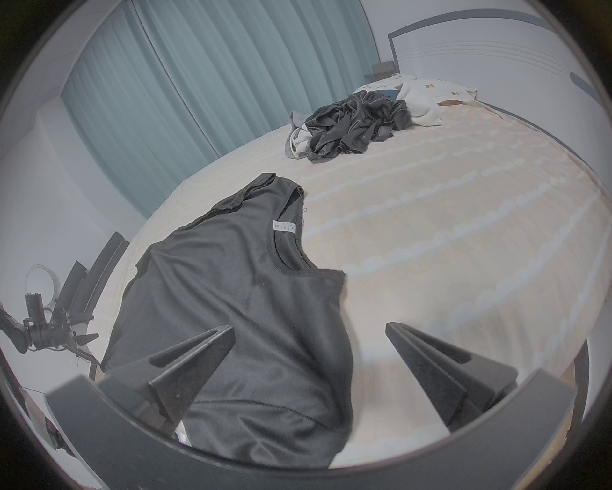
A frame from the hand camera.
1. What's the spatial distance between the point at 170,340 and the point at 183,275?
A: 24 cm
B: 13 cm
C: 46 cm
B
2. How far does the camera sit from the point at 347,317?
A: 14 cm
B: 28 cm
A
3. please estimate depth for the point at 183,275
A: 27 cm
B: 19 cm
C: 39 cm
A
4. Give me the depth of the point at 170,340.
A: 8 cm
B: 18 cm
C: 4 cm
B
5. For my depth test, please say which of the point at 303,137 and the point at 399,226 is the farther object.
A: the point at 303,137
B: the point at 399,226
A
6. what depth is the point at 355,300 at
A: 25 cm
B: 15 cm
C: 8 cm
B
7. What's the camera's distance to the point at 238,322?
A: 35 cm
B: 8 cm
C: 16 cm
C
